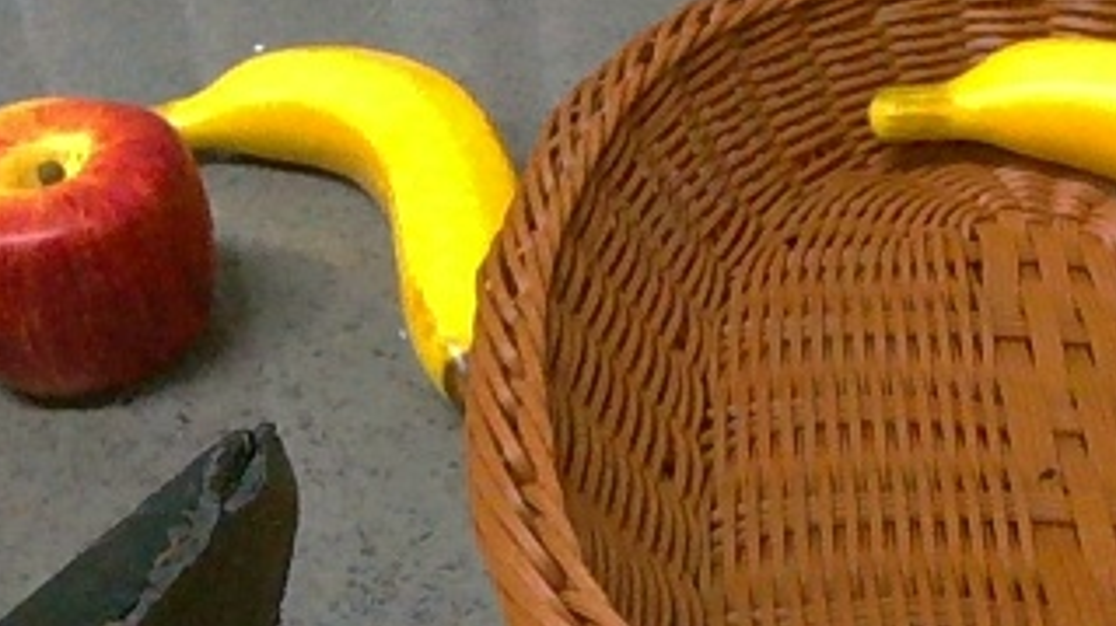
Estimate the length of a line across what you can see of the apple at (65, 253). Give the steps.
Physical size ≈ 7.8 cm
Edges: (28, 102), (101, 394)
Apparent size = √((101 − 28)² + (394 − 102)²) = 301 px
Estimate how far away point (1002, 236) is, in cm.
38.8
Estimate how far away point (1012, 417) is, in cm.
32.3
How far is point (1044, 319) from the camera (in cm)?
35.7
